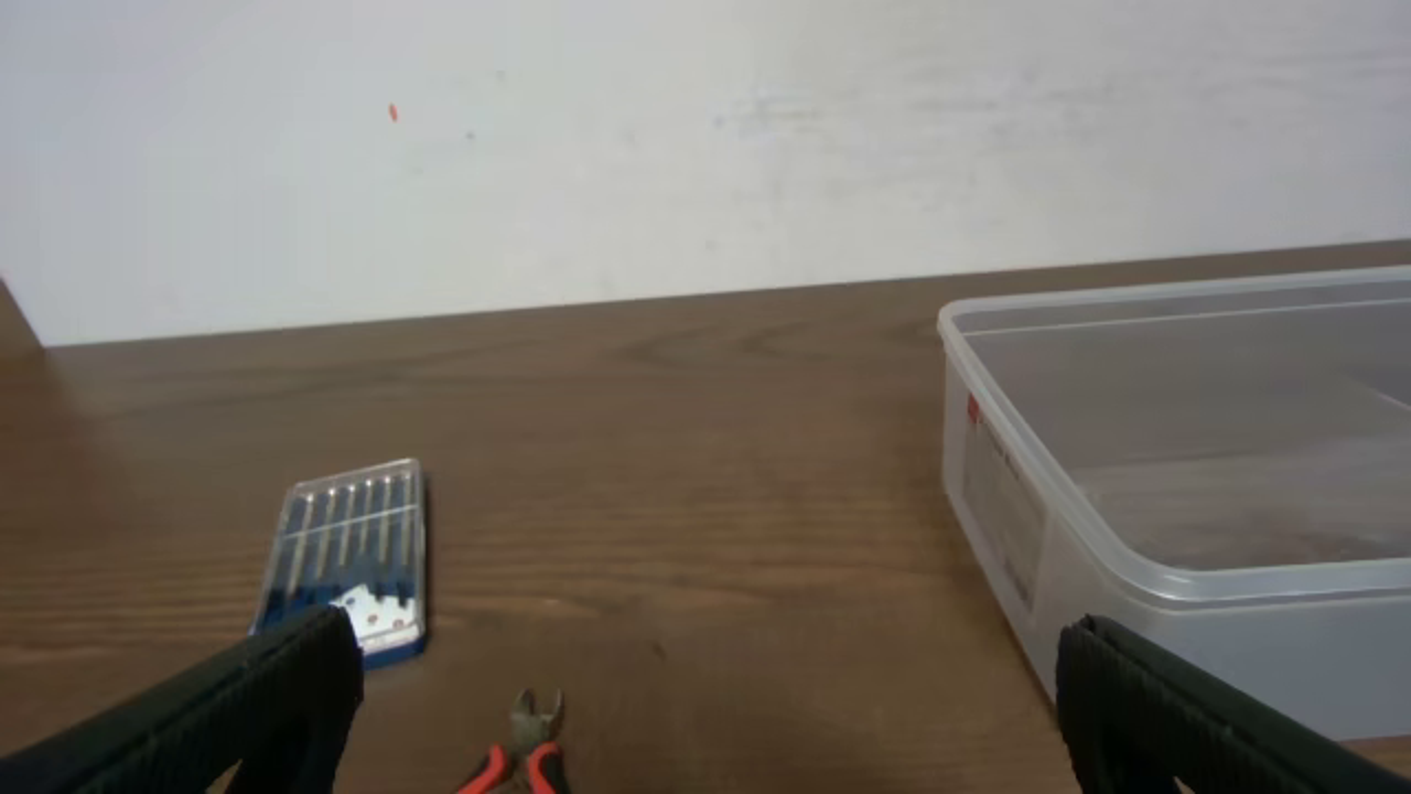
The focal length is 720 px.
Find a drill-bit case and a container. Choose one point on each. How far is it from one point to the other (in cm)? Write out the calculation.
Drill-bit case: at (349, 537), depth ≈ 36.2 cm
Container: at (1178, 415), depth ≈ 36.6 cm
Offset in the image plane ≈ 42.9 cm
Depth offset = 36.6 − 36.2 = 0.4 cm
Straight-line distance = √(offset in the image plane² + depth offset²) = √(42.9² + 0.4²) = 42.9 cm
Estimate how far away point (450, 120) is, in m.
0.528
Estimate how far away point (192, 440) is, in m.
0.470
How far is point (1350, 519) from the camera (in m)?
0.335
